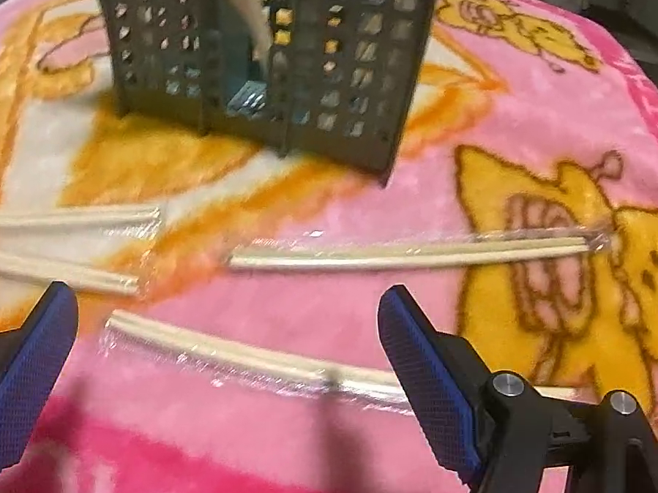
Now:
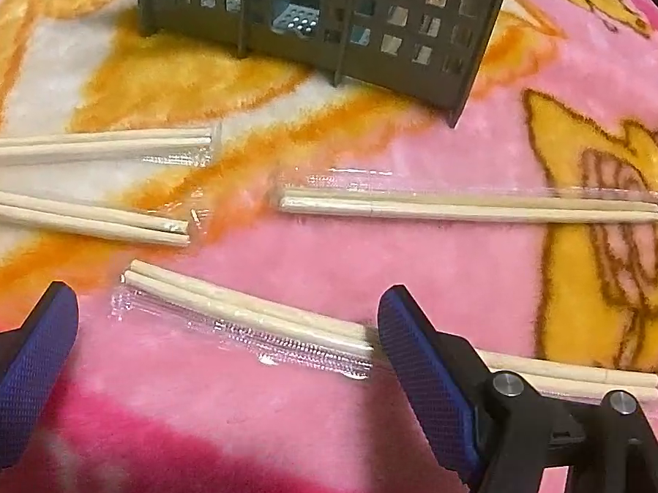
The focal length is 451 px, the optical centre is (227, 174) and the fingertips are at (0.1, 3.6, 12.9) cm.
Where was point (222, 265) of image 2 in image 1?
[183, 311]
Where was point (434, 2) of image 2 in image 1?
[360, 85]
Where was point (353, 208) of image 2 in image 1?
[291, 263]
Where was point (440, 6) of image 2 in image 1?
[366, 87]
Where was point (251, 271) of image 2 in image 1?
[206, 315]
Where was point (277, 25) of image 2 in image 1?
[231, 108]
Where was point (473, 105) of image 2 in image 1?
[405, 164]
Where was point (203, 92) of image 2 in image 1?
[169, 169]
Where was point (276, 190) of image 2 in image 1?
[227, 251]
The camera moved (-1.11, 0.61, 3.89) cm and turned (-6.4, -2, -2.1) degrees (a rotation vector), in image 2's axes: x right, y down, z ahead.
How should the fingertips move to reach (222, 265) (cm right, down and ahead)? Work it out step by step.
In image 1: (183, 311)
Lens distortion: too large to triangulate
Depth by eye: about 13.8 cm
Right of the camera = (x - centre x) * depth / focal length = (222 - 227) * 13.8 / 451 = -0.2 cm
Down from the camera = (y - centre y) * depth / focal length = (265 - 174) * 13.8 / 451 = 2.8 cm
Offset = (right, down, depth) - fingertips = (-0.2, 2.8, 13.8) - (0.1, 3.6, 12.9) = (-0.3, -0.8, 0.9) cm
Between the fingers? maybe
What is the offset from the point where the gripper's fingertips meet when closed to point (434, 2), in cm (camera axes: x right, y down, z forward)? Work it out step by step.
In image 1: (360, 85)
Lens distortion: too large to triangulate
Depth by eye: about 15.8 cm
Right of the camera: about 8.3 cm
Down from the camera: about -6.9 cm
Offset = (right, down, depth) - fingertips = (8.3, -6.9, 15.8) - (0.1, 3.6, 12.9) = (8.2, -10.5, 2.9) cm
Between the fingers? no
